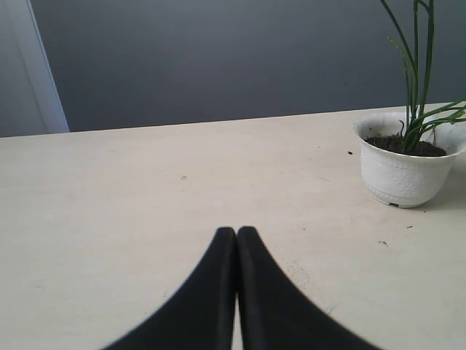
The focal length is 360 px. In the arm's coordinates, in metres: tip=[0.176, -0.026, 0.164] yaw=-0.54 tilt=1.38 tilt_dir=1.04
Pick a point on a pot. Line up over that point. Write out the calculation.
Pot: pixel (405, 173)
Where the gripper would land: below the picture
Error right in the picture ≈ 0.199 m
Error up in the picture ≈ 0.265 m
Picture right, in the arm's axes = (cos(yaw), sin(yaw)) = (cos(-0.54), sin(-0.54)) = (0.858, -0.514)
Picture up, in the arm's axes = (-sin(yaw), cos(yaw)) = (0.514, 0.858)
Move = error right × picture right + error up × picture up = 0.199 × (0.858, -0.514) + 0.265 × (0.514, 0.858) = (0.307, 0.125) m
Target = tip + move = (0.176, -0.026) + (0.307, 0.125) = (0.483, 0.099) m
Distance to move = √(0.307² + 0.125²) = 0.331 m
Lined up already (within 0.02 m)? 0.331 ≥ 0.02, so no
